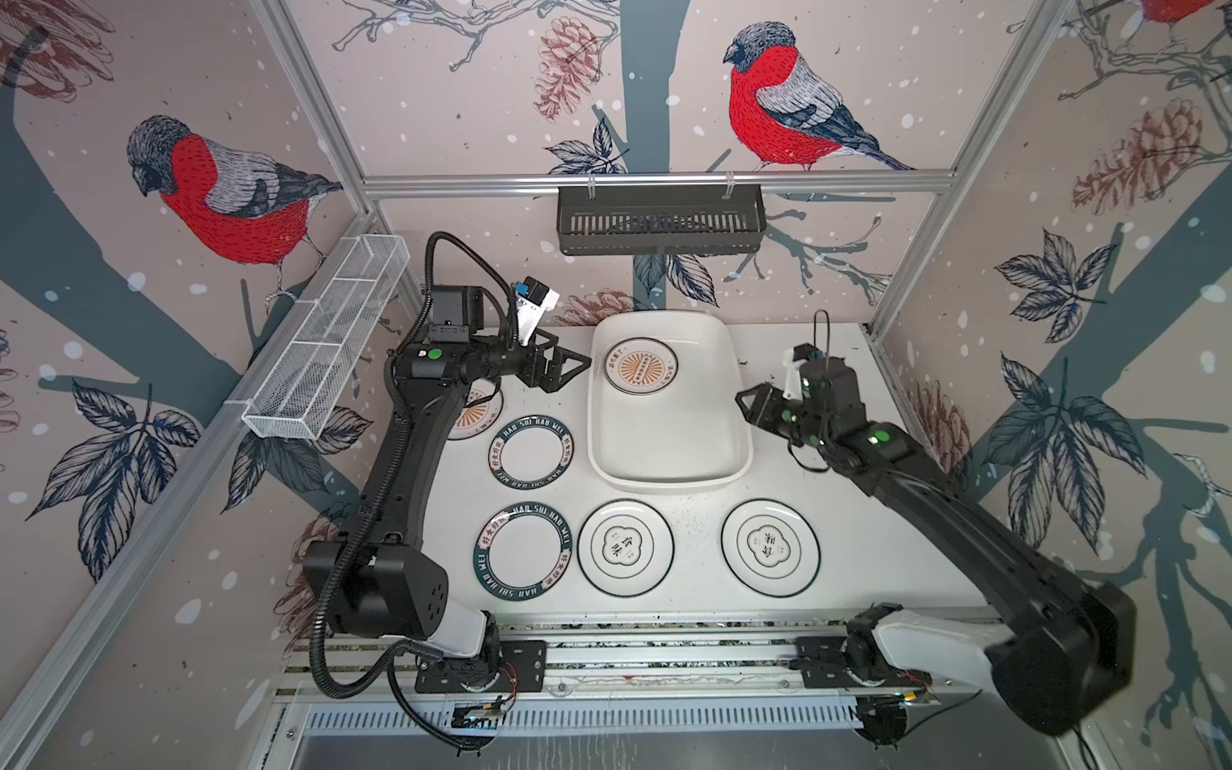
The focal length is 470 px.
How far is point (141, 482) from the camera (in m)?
0.546
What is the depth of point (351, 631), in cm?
44.9
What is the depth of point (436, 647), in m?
0.562
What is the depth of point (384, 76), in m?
0.817
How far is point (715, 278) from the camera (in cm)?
116.7
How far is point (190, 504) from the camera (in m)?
0.561
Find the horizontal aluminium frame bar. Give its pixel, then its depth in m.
(378, 185), 0.935 m
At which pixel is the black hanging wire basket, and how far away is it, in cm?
(593, 221), 95.6 cm
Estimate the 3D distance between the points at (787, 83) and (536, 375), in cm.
69.1
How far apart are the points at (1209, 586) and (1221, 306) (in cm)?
32.4
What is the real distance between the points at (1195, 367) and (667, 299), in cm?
89.0
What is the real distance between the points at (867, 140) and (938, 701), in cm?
96.5
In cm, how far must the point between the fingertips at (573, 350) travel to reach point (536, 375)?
10.6
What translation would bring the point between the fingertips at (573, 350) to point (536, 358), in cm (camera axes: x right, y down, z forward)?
-3.9, 1.5, -10.2
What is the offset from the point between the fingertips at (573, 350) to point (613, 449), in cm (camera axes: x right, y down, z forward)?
5.7, 20.1, 24.4
